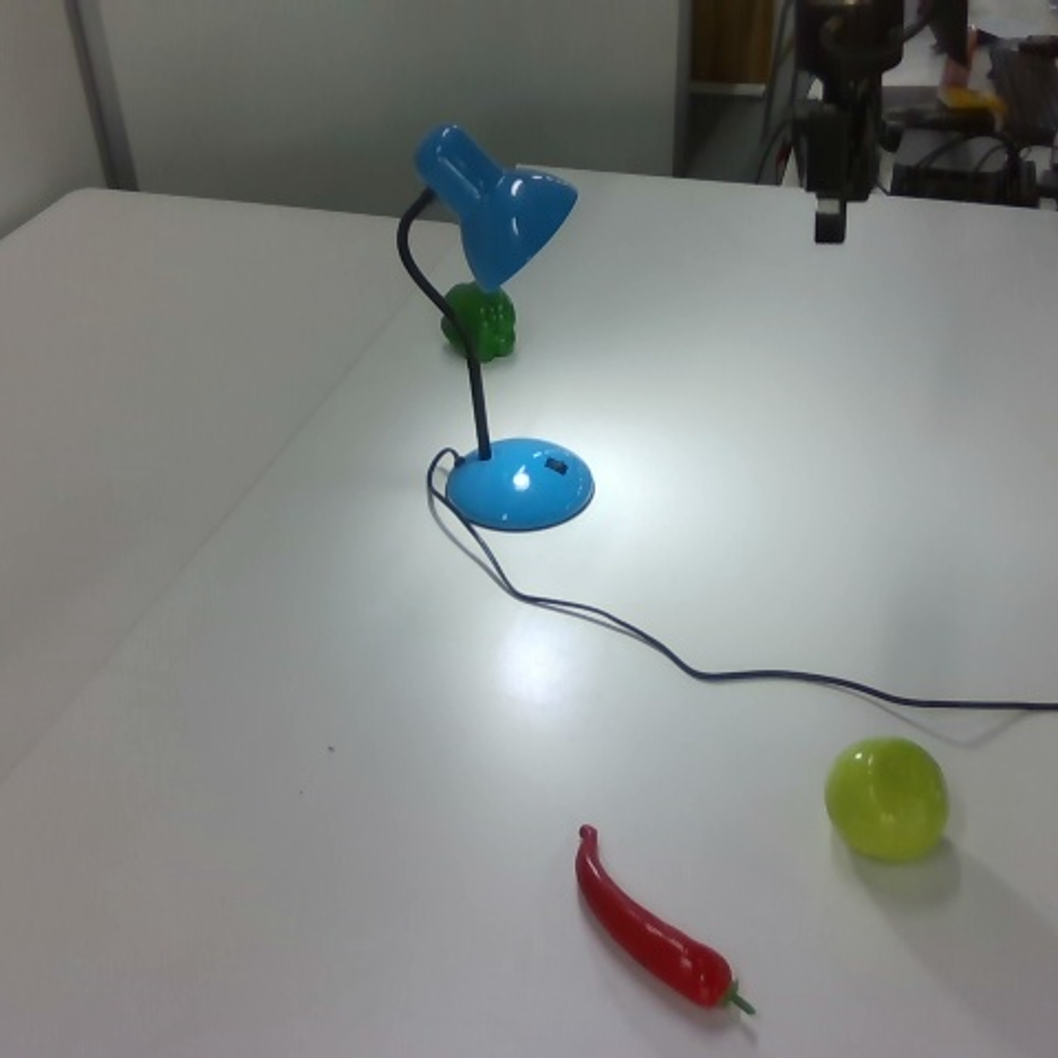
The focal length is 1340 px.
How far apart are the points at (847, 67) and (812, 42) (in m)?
0.030
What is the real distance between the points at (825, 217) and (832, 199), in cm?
1.4
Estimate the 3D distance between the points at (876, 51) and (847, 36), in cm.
2.3
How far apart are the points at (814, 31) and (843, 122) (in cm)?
6.9
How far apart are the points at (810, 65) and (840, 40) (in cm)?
2.9
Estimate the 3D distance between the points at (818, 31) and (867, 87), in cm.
7.5
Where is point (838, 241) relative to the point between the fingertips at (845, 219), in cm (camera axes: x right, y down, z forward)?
-1.5, 2.5, -4.1
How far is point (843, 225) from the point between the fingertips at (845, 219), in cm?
5.2
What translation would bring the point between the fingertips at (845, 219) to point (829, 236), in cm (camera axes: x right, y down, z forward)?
-2.3, 2.3, -4.6
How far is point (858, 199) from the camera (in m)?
1.054
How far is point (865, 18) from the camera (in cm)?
90.9
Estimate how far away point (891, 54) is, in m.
0.929
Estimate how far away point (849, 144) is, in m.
0.966
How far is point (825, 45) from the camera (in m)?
0.926
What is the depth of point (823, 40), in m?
0.925
